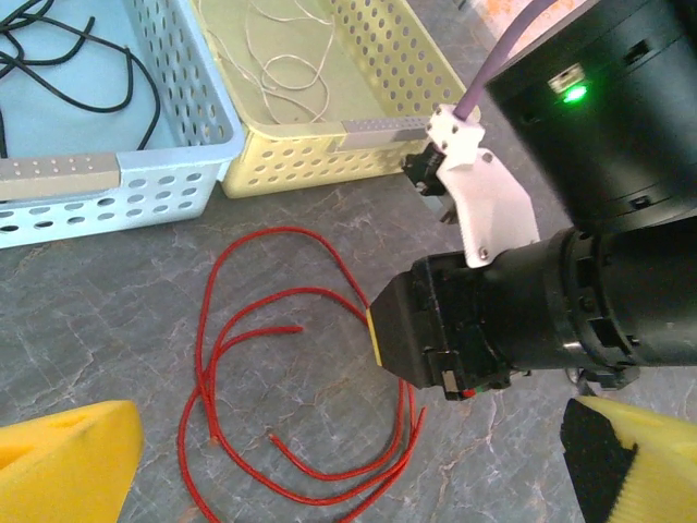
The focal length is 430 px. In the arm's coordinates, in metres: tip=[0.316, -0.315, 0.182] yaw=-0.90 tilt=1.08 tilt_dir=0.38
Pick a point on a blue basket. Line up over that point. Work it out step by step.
Blue basket: pixel (76, 179)
Spot straight below the gripper: (201, 481)
Error right in the picture ≈ -0.085 m
Error up in the picture ≈ 0.105 m
Picture right, in the arm's axes = (cos(yaw), sin(yaw)) = (cos(-0.90), sin(-0.90)) = (0.622, -0.783)
Picture up, in the arm's axes = (-sin(yaw), cos(yaw)) = (0.783, 0.622)
Move = error right × picture right + error up × picture up = -0.085 × (0.622, -0.783) + 0.105 × (0.783, 0.622) = (0.029, 0.132) m
Target = tip + move = (0.316, -0.315) + (0.029, 0.132) = (0.345, -0.183) m
Length of the move = √(0.029² + 0.132²) = 0.135 m
Lined up before the move (within 0.02 m)? 0.135 ≥ 0.02, so no
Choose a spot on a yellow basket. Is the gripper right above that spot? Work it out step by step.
Yellow basket: pixel (386, 73)
Spot straight below the gripper: (201, 481)
Error right in the picture ≈ 0.106 m
Error up in the picture ≈ 0.352 m
Picture right, in the arm's axes = (cos(yaw), sin(yaw)) = (cos(-0.90), sin(-0.90)) = (0.622, -0.783)
Picture up, in the arm's axes = (-sin(yaw), cos(yaw)) = (0.783, 0.622)
Move = error right × picture right + error up × picture up = 0.106 × (0.622, -0.783) + 0.352 × (0.783, 0.622) = (0.342, 0.136) m
Target = tip + move = (0.316, -0.315) + (0.342, 0.136) = (0.658, -0.179) m
Length of the move = √(0.342² + 0.136²) = 0.368 m
Lined up (within 0.02 m)? 0.368 ≥ 0.02, so no
